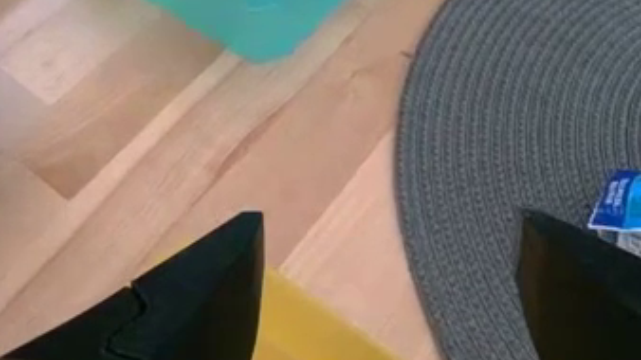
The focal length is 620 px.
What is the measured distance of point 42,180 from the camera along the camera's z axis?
0.275 metres

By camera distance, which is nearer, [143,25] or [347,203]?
[347,203]

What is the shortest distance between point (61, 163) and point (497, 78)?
0.680 feet

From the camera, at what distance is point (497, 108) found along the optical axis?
0.282 m

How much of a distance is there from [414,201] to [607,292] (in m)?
0.186

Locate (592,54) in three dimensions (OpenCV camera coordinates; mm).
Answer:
(132, -62, 295)

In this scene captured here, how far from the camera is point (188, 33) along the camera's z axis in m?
0.314

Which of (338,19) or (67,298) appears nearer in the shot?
(67,298)

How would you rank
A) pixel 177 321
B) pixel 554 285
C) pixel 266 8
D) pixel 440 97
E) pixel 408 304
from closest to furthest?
pixel 177 321 → pixel 554 285 → pixel 408 304 → pixel 266 8 → pixel 440 97

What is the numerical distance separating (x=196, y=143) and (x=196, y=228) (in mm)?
43

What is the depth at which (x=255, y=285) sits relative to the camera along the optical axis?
0.096 metres

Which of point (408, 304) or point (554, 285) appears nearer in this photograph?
point (554, 285)

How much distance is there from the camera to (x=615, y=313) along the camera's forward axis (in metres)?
0.074

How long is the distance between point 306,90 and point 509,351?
144mm

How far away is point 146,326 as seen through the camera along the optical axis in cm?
6.5

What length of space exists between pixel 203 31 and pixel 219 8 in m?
0.036

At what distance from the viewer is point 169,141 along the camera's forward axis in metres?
0.282

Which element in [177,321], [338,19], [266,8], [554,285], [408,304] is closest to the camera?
[177,321]

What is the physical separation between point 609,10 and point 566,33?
0.097 feet

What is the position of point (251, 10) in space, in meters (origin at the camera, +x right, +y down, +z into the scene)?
(-0.030, -0.074, 0.261)

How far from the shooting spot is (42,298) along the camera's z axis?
0.817ft

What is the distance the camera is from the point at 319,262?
251 millimetres

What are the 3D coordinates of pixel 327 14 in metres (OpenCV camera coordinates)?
(0.003, -0.086, 0.313)
